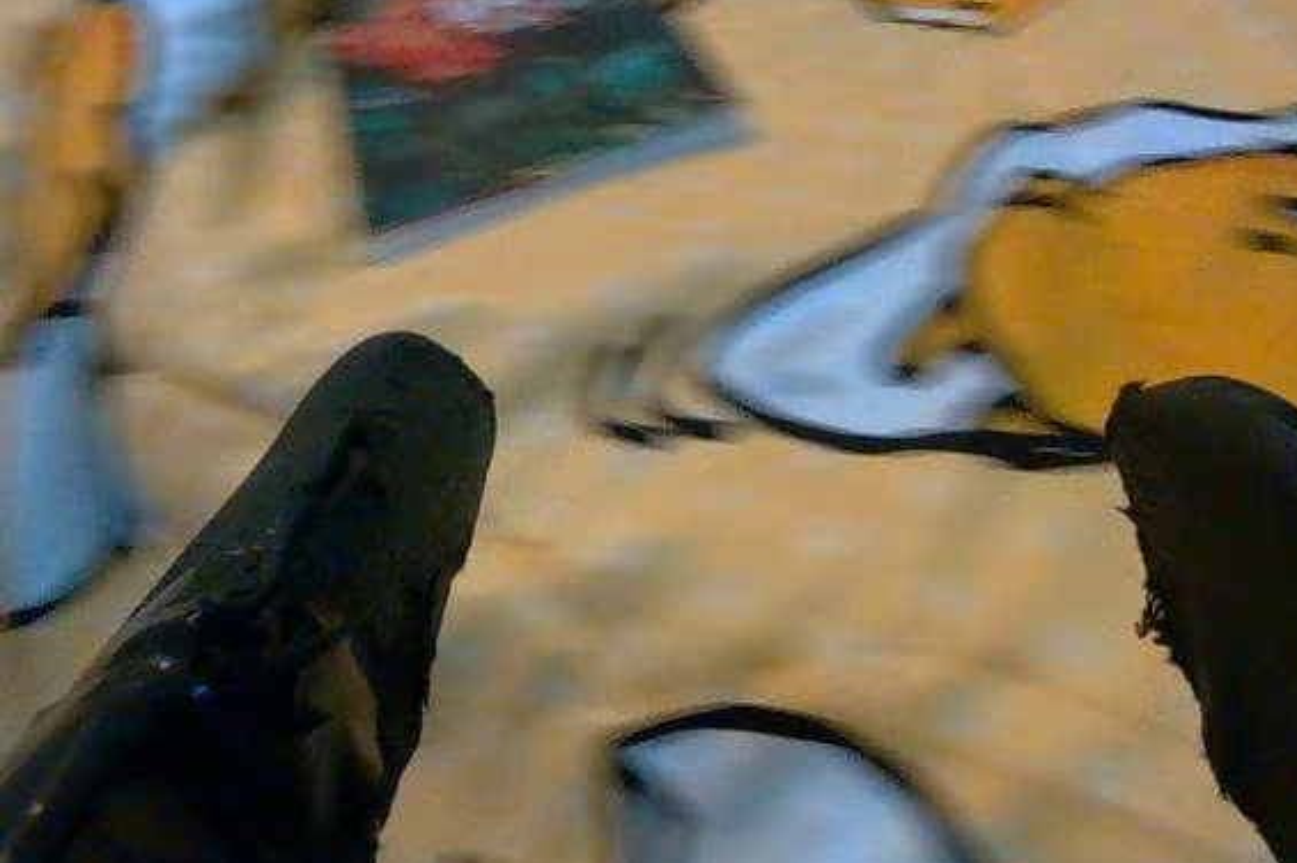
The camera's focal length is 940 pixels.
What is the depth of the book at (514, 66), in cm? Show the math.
Actual size ≈ 13.1 cm
Opposite edges: (350, 122), (666, 16)
Apparent size = √((666 - 350)² + (122 - 16)²) = 333 px
Depth = focal length × actual size / apparent size = 940 × 13.1 / 333 = 37.0 cm
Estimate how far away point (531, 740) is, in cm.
22.9
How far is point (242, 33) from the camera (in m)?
0.363
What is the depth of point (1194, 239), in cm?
26.7
